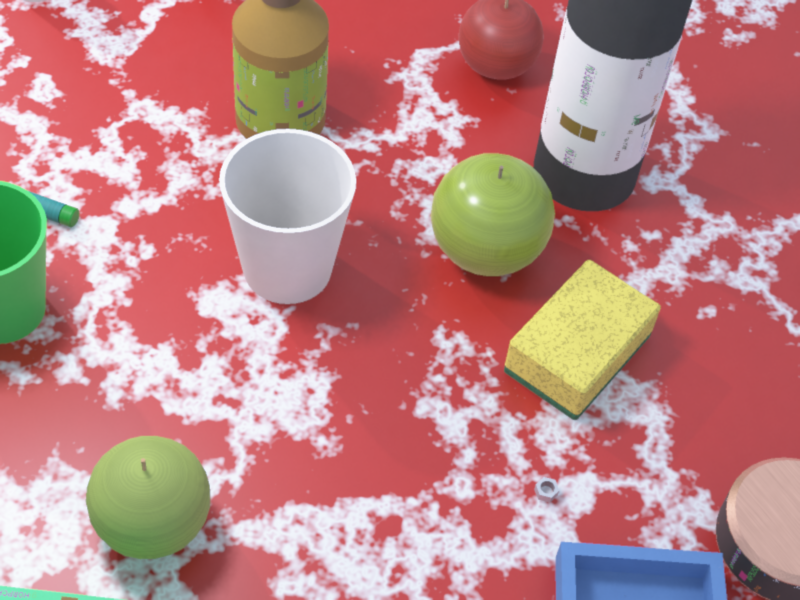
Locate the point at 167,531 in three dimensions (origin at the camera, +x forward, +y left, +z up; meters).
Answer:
(0.799, 0.130, -0.129)

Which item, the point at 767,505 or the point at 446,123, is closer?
the point at 767,505

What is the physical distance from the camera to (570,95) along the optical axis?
94.4cm

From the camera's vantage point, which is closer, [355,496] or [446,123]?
[355,496]

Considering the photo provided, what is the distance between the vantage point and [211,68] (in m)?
1.077

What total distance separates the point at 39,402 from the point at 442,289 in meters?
0.275

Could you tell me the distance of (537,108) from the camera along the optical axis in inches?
42.37

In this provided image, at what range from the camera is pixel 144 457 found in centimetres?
80.5

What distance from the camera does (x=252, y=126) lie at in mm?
1021

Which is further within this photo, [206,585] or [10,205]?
[10,205]

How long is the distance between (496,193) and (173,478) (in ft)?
0.926

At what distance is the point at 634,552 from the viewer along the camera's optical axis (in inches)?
33.04

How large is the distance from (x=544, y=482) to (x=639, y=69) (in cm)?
26.7

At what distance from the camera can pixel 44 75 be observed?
1061 mm

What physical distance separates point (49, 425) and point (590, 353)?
1.120 ft

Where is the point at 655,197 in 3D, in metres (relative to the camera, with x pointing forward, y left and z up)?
(1.032, -0.184, 0.074)

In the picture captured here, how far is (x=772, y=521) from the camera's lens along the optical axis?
84.3 centimetres
